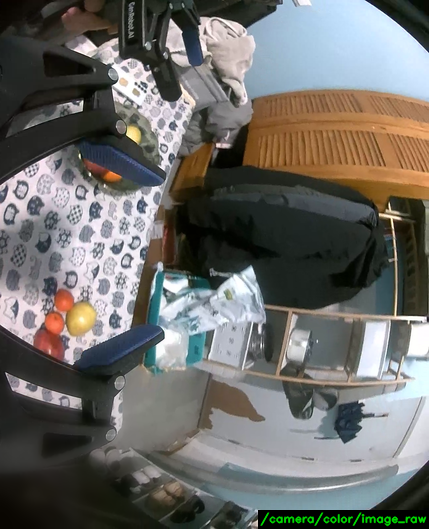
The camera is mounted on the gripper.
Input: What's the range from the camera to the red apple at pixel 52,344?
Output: 26.8 centimetres, roughly.
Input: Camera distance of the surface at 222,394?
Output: Its depth is about 148.6 centimetres.
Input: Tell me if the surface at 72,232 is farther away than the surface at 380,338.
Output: No
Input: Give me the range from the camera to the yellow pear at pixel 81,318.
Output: 33.1 centimetres, roughly.
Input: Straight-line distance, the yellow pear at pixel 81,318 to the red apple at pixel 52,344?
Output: About 8.8 centimetres apart.
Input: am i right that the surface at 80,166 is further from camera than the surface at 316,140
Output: No
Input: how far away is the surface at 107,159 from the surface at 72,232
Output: ~36.3 centimetres
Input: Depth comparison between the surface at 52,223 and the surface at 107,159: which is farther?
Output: The surface at 52,223, by depth.
